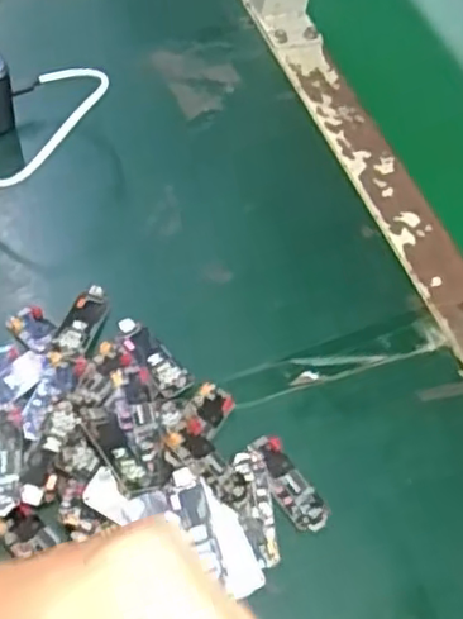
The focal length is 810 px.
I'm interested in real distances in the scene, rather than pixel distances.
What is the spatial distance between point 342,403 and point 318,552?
7.9 cm

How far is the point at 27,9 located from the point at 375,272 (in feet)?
1.06

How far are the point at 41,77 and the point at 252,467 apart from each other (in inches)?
11.00

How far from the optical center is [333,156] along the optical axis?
20.69 inches

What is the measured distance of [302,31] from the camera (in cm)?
58.9

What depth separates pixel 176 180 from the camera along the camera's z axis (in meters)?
0.50

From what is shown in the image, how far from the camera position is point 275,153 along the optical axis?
1.698 feet

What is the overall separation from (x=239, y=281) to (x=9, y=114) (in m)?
0.18

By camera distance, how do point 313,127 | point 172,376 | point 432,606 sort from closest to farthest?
point 432,606
point 172,376
point 313,127

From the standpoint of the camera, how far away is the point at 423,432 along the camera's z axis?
0.42 metres

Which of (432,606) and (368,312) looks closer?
(432,606)

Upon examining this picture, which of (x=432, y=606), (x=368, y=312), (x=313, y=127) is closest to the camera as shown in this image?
(x=432, y=606)

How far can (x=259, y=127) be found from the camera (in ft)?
1.74

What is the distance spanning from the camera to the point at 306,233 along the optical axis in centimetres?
48.8

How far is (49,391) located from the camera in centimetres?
40.0

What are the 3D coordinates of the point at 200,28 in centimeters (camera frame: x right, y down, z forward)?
(-2.2, -20.2, 56.7)

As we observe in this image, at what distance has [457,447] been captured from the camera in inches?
16.60

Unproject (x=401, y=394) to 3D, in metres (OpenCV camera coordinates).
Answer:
(0.089, 0.044, 0.435)

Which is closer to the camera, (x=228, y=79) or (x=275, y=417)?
(x=275, y=417)

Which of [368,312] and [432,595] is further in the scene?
[368,312]

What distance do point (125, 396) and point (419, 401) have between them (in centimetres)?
15.4

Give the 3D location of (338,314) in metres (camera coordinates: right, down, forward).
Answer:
(0.060, 0.002, 0.457)

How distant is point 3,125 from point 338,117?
0.728 ft
